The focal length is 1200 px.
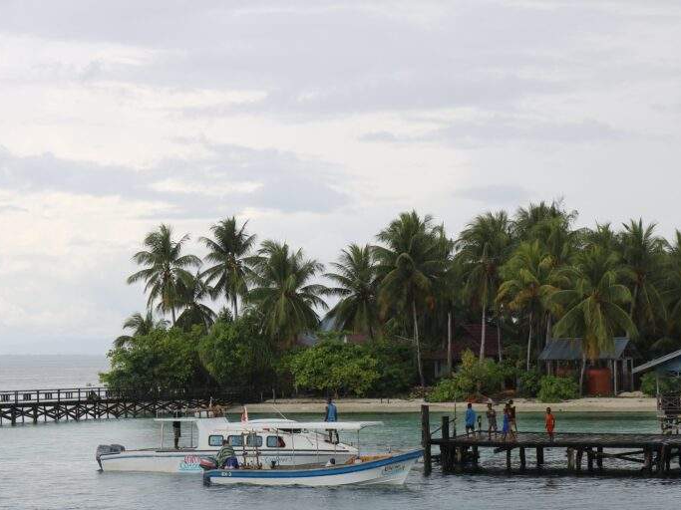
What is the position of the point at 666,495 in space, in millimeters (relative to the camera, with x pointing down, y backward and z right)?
(8796, -43840, 11909)

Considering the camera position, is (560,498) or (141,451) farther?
(141,451)

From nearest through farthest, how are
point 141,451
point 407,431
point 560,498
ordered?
point 560,498 → point 141,451 → point 407,431

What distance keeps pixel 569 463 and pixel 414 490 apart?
7413 millimetres

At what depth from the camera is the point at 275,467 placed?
47.0 meters

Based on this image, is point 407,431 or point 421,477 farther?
point 407,431

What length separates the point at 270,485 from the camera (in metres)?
46.9

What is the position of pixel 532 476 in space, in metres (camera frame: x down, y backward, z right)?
(9.11, -49.29, 7.90)

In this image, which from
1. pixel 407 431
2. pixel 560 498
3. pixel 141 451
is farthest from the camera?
pixel 407 431

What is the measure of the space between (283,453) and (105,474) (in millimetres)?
10593

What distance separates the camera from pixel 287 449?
1868 inches

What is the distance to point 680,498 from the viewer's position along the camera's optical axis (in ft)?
141

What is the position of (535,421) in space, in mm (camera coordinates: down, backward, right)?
(10281, -73903, 12029)

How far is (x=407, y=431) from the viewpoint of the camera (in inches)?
2748

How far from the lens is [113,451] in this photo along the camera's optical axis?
53.3 m

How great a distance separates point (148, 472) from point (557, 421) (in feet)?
101

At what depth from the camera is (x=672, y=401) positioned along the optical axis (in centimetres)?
5586

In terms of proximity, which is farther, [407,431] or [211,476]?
[407,431]

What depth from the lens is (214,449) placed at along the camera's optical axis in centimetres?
4945

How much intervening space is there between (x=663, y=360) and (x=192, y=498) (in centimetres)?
4196

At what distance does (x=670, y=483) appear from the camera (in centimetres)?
4665

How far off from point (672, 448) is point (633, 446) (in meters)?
6.17

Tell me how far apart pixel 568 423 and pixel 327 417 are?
2516 cm
